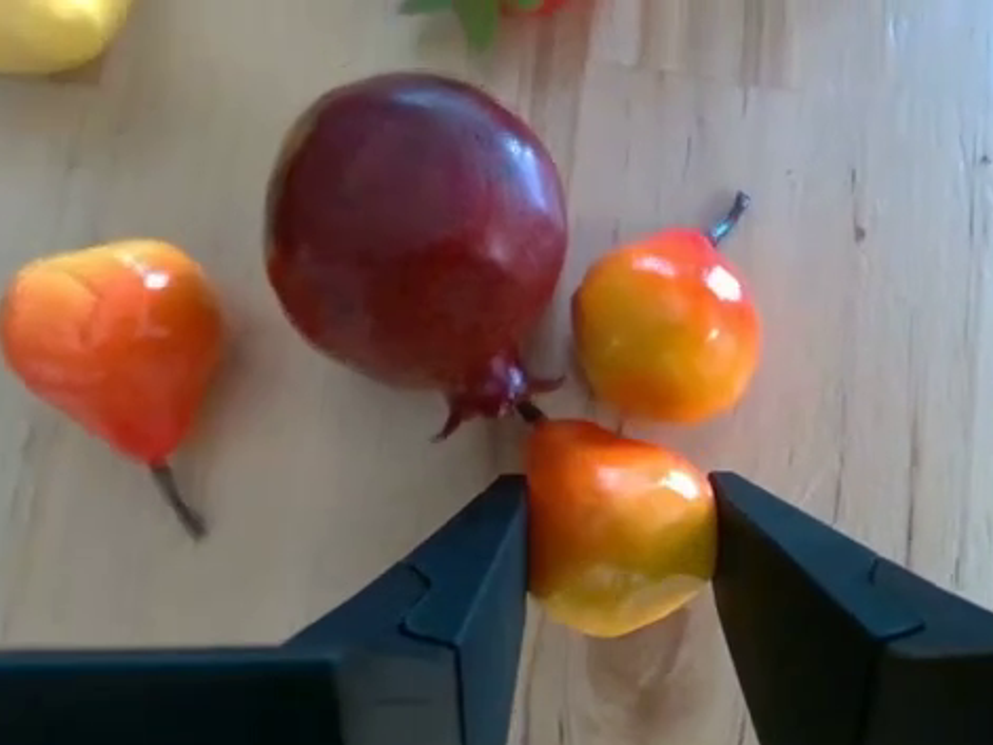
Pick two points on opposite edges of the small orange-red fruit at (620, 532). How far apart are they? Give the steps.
True size ≈ 2.8 cm
Opposite edges: (620, 437), (620, 636)
Size in pixels = 636 − 437 = 199 px
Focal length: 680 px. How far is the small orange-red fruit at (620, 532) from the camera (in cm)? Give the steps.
Distance from the camera = focal length × true size / size in pixels = 680 × 2.8 / 199 = 9.6 cm
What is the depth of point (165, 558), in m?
0.12
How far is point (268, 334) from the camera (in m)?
0.13
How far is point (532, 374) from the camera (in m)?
0.13
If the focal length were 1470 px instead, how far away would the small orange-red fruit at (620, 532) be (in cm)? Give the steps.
Distance from the camera = focal length × true size / size in pixels = 1470 × 2.8 / 199 = 20.7 cm
